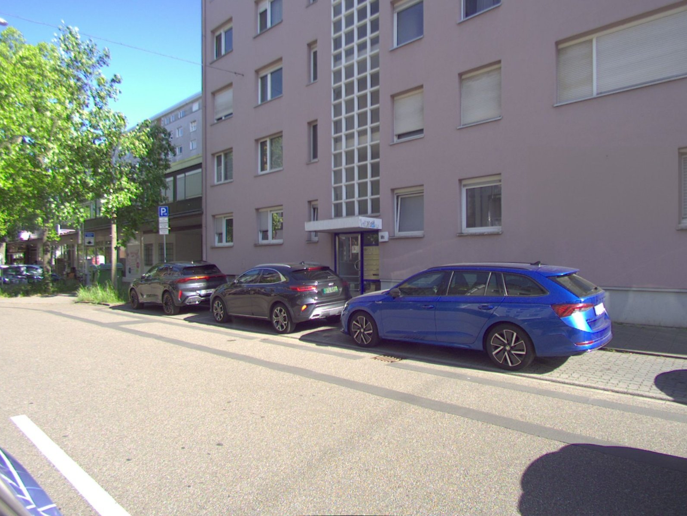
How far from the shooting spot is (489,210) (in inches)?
543

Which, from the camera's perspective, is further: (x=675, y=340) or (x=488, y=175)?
(x=488, y=175)

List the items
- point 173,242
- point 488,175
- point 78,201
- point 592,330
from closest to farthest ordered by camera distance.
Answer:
point 592,330 < point 488,175 < point 78,201 < point 173,242

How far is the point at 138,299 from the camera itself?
48.7 feet

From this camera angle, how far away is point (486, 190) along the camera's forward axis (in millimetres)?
13609

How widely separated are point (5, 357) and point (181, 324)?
4.50m

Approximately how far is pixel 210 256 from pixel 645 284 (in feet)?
54.4

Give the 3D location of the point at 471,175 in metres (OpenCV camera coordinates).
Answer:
(3.32, -2.07, 10.99)

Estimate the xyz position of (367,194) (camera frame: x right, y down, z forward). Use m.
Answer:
(0.93, -2.33, 16.11)

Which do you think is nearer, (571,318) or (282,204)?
(571,318)

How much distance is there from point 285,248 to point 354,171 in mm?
3747

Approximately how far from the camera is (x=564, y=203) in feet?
31.9

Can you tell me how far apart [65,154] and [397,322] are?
57.3 feet

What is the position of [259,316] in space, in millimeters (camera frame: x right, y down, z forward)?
(-1930, 1299, 9931)

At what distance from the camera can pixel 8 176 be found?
65.0 ft

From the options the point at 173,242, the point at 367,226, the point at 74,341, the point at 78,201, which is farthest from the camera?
the point at 173,242

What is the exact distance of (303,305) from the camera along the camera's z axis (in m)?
9.02

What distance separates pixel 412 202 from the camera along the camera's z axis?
12.7 metres

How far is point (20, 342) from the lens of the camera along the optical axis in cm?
871

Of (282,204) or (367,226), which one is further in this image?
(282,204)

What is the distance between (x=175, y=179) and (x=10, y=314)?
552 inches

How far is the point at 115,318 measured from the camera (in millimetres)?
12973

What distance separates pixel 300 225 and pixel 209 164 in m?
6.99
